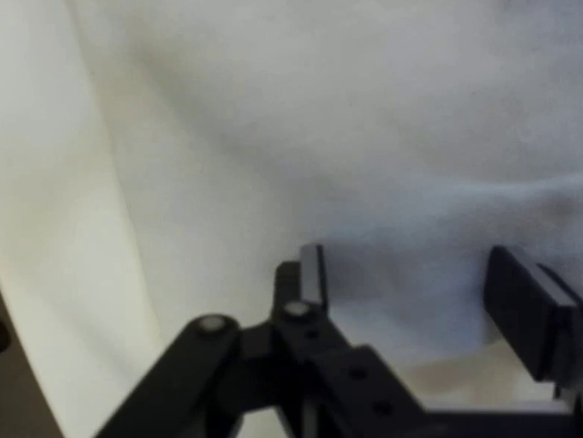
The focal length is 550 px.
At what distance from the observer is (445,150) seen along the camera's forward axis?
5.98 inches

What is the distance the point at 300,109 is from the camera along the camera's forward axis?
155 mm

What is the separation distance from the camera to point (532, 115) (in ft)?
0.48

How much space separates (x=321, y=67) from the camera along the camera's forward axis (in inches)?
6.03

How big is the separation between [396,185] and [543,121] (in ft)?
0.14

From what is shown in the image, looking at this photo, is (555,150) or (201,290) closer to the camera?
(555,150)

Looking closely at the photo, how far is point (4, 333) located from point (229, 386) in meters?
1.05

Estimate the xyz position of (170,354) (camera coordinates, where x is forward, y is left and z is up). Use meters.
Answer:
(0.109, 0.024, -0.027)

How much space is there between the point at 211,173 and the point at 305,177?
0.095 ft

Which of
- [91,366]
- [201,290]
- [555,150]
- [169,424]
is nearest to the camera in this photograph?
[169,424]

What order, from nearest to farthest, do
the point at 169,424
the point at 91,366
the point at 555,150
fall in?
the point at 169,424
the point at 555,150
the point at 91,366

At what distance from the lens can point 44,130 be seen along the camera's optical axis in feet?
0.60

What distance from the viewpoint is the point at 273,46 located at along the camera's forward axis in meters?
0.15

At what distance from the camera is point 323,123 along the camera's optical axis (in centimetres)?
15.5

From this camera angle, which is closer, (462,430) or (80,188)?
(462,430)

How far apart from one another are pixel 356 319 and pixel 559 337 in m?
0.06

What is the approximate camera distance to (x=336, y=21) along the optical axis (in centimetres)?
15.2

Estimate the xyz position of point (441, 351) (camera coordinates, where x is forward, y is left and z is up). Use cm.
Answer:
(16.4, -4.5, -4.0)

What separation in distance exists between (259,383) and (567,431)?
0.06 m

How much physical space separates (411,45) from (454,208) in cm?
4.6

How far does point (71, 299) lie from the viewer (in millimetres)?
192

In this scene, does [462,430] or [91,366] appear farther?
[91,366]

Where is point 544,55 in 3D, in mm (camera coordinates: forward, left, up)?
(143, -67, 43)
